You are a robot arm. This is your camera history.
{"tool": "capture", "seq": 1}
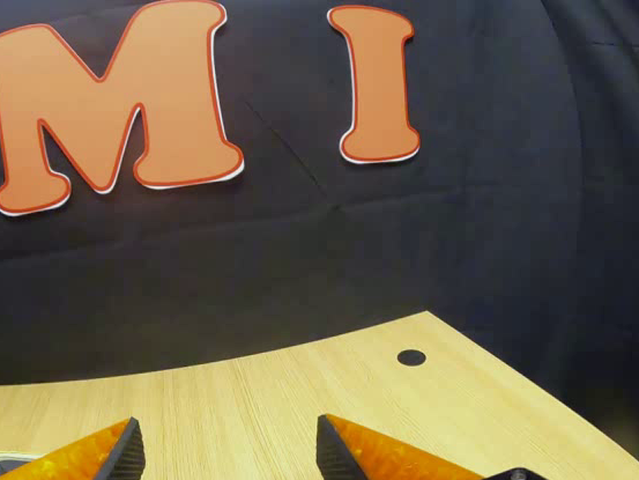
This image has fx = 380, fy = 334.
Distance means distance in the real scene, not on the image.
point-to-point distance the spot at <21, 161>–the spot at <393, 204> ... 0.581 m
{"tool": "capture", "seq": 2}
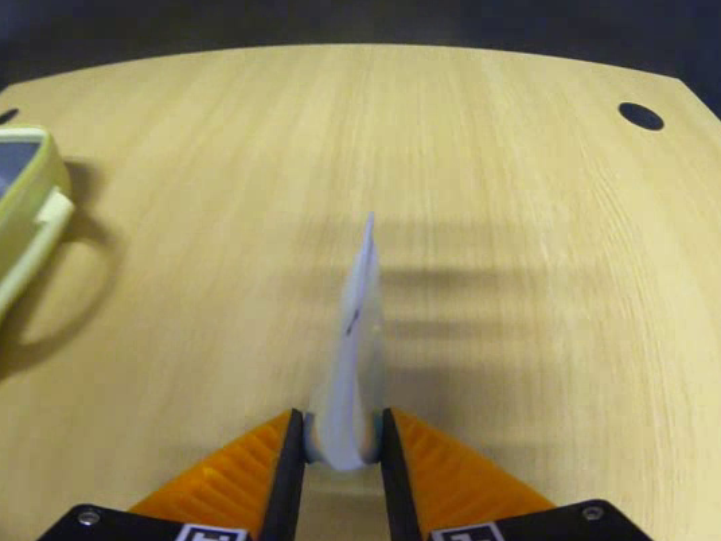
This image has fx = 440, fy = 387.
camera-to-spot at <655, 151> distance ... 0.334 m
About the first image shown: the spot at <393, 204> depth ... 0.635 m
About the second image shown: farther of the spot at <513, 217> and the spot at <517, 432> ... the spot at <513, 217>
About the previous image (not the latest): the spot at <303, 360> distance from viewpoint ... 0.636 m
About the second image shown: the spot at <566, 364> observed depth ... 0.222 m
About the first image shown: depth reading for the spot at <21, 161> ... 0.364 m
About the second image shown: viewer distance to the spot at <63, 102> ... 0.454 m
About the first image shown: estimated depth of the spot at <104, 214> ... 0.445 m
